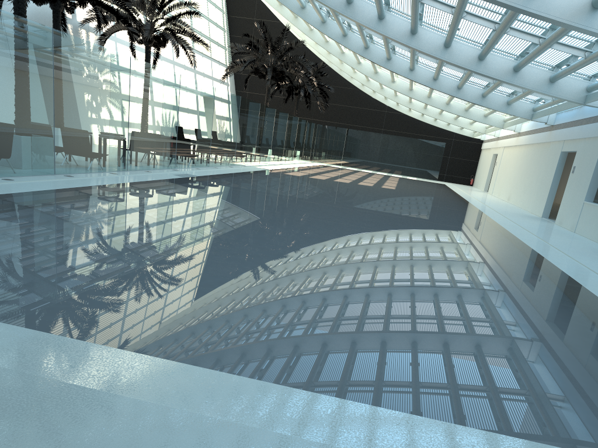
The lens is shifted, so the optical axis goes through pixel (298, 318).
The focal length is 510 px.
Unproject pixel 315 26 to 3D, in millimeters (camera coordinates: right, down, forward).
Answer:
(636, -11178, 19462)

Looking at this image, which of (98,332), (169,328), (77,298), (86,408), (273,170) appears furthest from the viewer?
(273,170)

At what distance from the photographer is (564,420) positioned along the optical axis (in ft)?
10.3

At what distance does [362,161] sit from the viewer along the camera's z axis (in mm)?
37217

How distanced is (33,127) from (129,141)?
348 centimetres

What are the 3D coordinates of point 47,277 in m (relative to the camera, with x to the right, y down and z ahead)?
(-2.13, -0.34, 4.31)

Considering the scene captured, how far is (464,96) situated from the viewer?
19157 mm

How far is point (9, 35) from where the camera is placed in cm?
848

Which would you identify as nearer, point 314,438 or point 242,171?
point 314,438

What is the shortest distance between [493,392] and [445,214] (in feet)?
39.2

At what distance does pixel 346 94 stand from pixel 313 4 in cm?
2123

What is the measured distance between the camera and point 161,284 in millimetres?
4595

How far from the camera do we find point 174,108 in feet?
48.4

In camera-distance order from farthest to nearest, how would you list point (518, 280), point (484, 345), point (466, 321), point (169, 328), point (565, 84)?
point (565, 84) → point (518, 280) → point (466, 321) → point (484, 345) → point (169, 328)

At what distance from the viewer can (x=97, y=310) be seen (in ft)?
12.4

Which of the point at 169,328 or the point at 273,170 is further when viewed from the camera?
the point at 273,170

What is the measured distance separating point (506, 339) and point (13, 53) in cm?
913

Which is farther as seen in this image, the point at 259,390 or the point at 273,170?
the point at 273,170

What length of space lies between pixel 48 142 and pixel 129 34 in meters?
13.1

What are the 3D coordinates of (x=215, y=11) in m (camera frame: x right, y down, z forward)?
(-5.72, -21.13, 34.97)

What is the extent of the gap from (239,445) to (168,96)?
14.1m

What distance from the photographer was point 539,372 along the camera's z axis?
387 cm

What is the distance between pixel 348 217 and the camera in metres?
10.8
